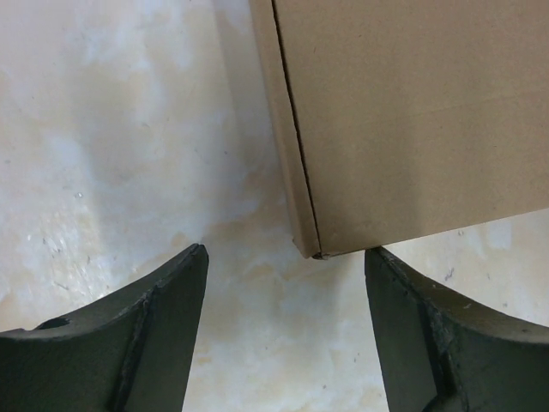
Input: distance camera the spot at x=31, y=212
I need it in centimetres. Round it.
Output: About 15 cm.
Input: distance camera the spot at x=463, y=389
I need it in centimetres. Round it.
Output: About 7 cm.
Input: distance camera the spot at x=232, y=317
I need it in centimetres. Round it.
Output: About 16 cm.
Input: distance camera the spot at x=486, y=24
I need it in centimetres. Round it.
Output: About 13 cm.
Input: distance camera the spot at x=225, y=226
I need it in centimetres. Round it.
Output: About 15 cm.
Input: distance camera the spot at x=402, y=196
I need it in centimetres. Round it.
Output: About 13 cm.
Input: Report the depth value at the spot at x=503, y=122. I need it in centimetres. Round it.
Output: About 13 cm.
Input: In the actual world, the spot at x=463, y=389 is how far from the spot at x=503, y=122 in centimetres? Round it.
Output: About 10 cm.
